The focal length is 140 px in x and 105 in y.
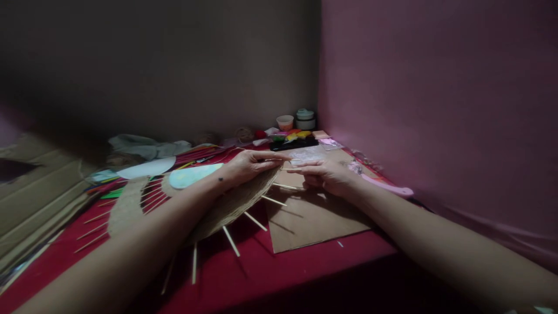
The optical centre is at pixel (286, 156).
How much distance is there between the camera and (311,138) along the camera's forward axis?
518 mm

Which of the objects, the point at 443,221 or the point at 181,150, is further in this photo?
the point at 181,150

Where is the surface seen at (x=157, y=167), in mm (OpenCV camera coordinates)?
(-370, 42, 398)

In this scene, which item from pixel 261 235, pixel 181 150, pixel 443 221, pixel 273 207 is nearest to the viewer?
pixel 443 221

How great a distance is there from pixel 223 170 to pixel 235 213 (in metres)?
0.089

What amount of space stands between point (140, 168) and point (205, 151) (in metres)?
0.172

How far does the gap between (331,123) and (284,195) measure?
33.5 centimetres

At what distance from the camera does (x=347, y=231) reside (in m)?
0.215

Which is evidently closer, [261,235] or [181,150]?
[261,235]

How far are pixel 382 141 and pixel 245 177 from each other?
11.91 inches

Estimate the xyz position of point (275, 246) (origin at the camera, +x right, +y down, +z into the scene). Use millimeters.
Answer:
(-16, 179, 208)

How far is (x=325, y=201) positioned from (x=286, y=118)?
0.418 meters

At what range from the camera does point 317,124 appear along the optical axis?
0.543m

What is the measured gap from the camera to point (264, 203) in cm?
27.0

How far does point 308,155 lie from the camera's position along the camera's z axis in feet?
1.318

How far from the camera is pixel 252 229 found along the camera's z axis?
232 mm

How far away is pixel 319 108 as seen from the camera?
19.66 inches

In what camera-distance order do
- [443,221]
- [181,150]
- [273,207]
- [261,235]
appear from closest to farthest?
[443,221]
[261,235]
[273,207]
[181,150]

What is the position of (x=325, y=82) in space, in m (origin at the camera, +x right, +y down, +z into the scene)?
(0.115, -0.288, 0.406)

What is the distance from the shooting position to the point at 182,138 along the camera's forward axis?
49.1 cm

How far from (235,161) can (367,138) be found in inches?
11.89

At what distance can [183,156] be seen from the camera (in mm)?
441
